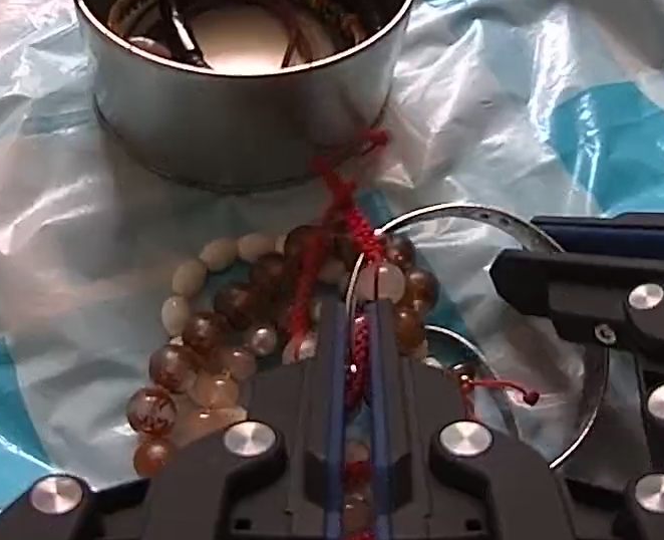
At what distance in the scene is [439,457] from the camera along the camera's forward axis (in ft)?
0.262

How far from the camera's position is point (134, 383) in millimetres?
143

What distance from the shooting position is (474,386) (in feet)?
0.473

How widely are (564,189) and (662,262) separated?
0.207ft

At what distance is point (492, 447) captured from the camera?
8.0 cm

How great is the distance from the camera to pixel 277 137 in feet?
0.503

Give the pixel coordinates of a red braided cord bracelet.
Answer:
[351,217]

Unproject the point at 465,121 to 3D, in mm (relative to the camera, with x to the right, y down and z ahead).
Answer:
(42, -45, 185)

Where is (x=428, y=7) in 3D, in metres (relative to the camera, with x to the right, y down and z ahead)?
(0.035, -0.093, 0.204)

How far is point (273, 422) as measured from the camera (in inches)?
3.59

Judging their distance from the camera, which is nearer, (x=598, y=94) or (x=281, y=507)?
(x=281, y=507)

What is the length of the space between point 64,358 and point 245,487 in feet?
0.278

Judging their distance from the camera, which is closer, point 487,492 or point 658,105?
point 487,492

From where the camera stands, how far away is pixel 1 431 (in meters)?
0.136

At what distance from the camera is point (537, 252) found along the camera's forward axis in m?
0.136

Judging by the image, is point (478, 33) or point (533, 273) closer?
point (533, 273)

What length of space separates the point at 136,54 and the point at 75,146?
50 millimetres

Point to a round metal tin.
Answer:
(245,58)
